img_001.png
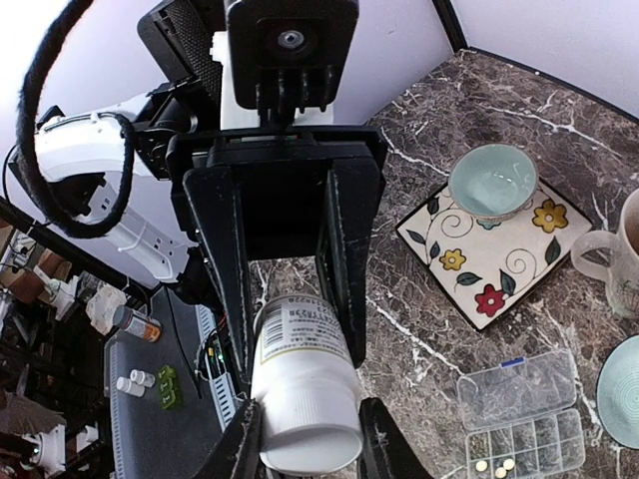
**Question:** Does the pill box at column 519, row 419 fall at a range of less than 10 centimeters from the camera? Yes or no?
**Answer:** no

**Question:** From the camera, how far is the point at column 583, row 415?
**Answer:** 24.8 centimeters

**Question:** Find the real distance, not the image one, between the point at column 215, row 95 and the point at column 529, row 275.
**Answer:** 38.2 centimeters

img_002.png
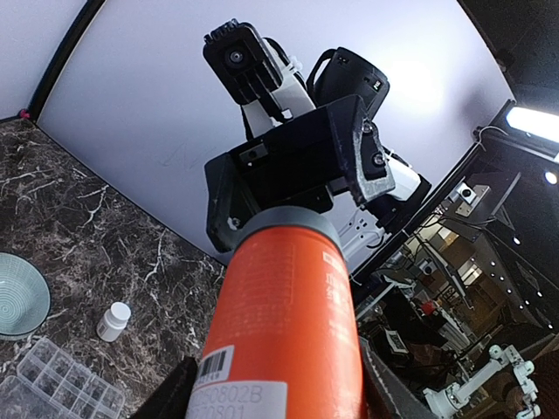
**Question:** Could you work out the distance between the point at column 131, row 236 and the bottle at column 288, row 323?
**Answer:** 56.4 centimeters

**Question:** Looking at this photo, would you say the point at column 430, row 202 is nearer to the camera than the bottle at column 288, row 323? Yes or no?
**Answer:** no

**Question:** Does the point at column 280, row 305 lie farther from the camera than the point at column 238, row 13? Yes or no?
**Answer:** no

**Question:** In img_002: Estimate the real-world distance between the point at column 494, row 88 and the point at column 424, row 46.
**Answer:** 27.0 centimeters

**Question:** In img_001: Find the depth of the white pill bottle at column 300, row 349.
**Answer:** 9.6 centimeters

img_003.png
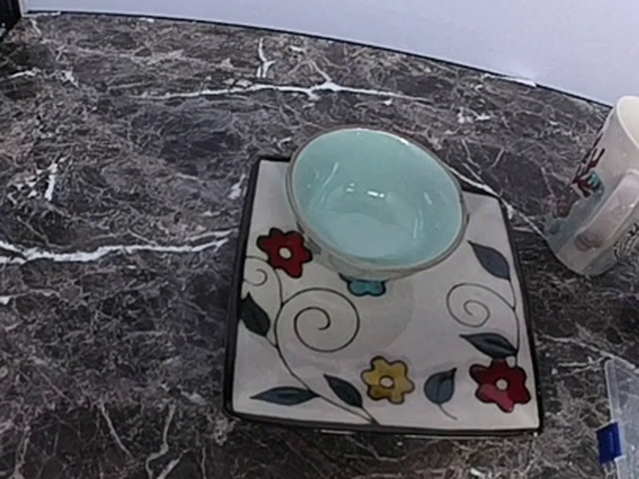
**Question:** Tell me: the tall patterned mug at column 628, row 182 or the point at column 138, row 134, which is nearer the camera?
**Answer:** the tall patterned mug at column 628, row 182

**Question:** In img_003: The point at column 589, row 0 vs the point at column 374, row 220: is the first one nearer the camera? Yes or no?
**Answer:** no

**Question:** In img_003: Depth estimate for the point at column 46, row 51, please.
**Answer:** 48.0 centimeters

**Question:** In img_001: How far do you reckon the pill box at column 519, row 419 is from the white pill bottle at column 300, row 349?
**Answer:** 34.1 centimeters

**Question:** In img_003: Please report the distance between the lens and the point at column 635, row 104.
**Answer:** 37.2 centimeters

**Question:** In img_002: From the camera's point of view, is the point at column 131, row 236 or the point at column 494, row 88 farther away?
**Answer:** the point at column 494, row 88

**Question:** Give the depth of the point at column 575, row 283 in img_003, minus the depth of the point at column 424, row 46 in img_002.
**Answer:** -18.3 centimeters

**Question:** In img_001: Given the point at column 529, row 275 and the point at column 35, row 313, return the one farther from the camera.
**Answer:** the point at column 35, row 313

